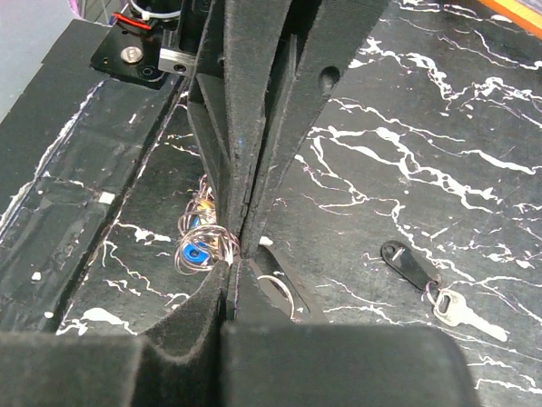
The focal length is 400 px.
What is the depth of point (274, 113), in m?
0.145
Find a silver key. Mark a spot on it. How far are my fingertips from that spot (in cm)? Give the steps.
Where the fingertips would meet: pixel (231, 268), depth: about 14.9 cm
Silver key: pixel (458, 315), depth: about 27.6 cm
Forward = object depth - fingertip depth = 27.6 - 14.9 = 12.7 cm
Right of the fingertips: about 15.4 cm
Down from the fingertips: about 4.9 cm
Straight-line distance = sqrt(forward^2 + right^2 + down^2) = sqrt(12.7^2 + 15.4^2 + 4.9^2) = 20.6 cm
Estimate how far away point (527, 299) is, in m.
0.286
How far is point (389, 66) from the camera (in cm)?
38.2
